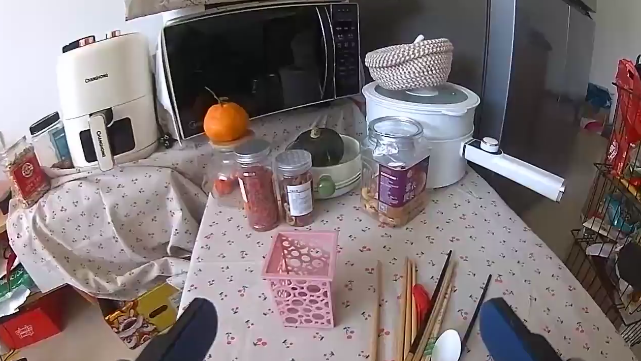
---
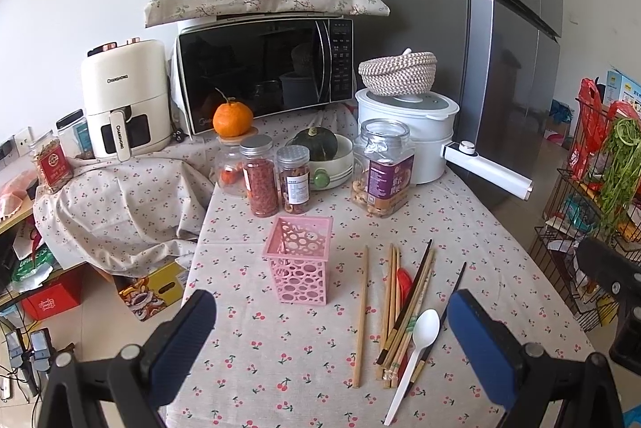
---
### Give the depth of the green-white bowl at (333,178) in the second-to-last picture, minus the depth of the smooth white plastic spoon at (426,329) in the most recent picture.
23.9 cm

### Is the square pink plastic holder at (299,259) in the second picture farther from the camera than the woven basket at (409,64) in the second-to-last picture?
no

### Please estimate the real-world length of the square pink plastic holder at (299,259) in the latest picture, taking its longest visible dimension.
12.0 cm

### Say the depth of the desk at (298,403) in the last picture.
25.3 cm

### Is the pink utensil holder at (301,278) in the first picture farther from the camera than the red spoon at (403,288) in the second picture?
no

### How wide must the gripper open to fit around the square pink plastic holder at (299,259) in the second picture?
7.4 cm

